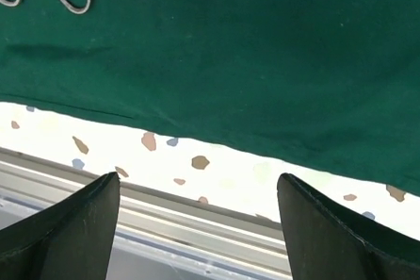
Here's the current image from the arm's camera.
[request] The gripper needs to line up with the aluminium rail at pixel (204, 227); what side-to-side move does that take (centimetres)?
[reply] Right: 0.3 centimeters.
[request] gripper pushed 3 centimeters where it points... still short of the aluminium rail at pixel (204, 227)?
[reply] Yes.
